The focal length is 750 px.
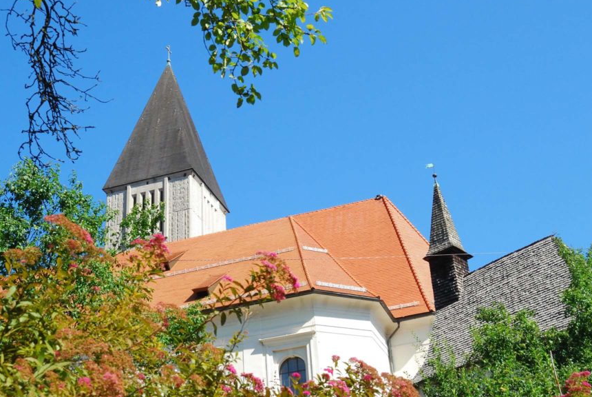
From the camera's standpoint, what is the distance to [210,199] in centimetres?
6296

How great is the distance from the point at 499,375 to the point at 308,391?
11.6m

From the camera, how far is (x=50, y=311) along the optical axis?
15.7ft

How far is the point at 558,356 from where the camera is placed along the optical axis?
17.5 metres

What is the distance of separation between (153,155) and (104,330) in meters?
56.4

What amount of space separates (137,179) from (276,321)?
131 ft

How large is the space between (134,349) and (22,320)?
80 cm

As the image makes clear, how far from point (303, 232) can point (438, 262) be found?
15.8ft

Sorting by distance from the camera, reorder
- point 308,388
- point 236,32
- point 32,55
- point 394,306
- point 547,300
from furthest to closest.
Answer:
point 394,306, point 547,300, point 236,32, point 32,55, point 308,388

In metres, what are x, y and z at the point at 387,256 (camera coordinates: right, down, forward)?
(3.11, 1.95, 25.57)

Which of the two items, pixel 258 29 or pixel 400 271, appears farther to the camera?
pixel 400 271

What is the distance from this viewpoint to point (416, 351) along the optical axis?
22412 millimetres

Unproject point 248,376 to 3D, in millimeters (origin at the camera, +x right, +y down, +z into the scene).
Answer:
(-366, 1379, 5865)

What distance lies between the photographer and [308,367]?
20.3 meters

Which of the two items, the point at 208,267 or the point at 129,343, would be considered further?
the point at 208,267

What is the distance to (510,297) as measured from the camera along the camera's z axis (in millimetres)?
20998

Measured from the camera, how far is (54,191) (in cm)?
2038

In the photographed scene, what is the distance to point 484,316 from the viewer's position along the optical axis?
1947cm

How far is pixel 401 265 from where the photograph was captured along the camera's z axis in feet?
82.1

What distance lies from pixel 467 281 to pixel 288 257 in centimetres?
563

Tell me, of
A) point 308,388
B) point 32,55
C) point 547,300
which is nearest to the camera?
point 308,388

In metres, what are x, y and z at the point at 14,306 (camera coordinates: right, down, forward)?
(-1.68, 0.64, 4.51)

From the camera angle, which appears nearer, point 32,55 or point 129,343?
point 129,343
